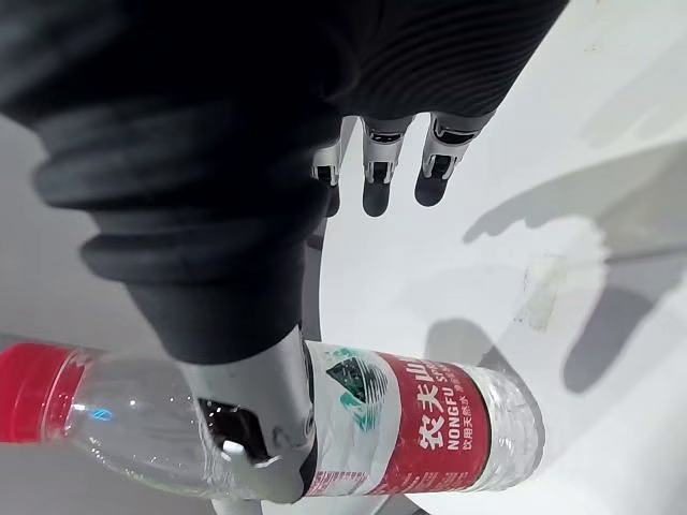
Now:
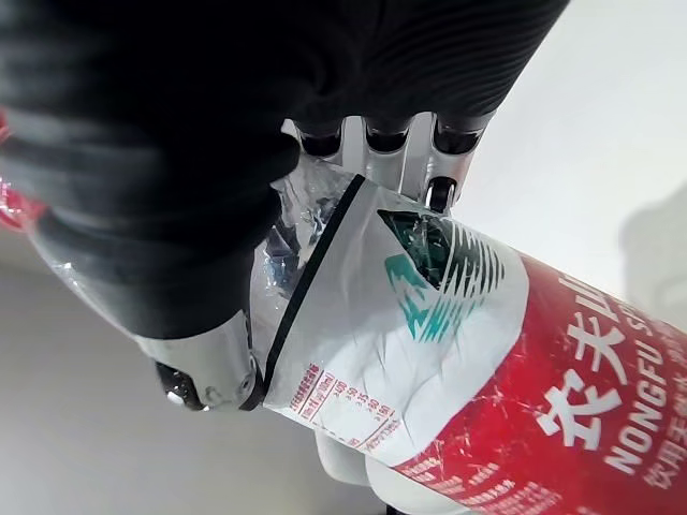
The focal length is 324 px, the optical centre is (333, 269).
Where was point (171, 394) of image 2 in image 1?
on the gripper
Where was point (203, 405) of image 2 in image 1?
on the gripper
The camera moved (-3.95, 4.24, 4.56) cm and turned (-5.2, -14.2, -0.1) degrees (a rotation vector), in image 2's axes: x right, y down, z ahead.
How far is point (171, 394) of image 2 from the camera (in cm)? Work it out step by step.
In image 1: it moves with the camera, so can't triangulate
Estimated depth ≈ 7.6 cm
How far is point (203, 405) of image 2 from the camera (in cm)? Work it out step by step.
In image 1: it moves with the camera, so can't triangulate
Estimated depth ≈ 8.1 cm
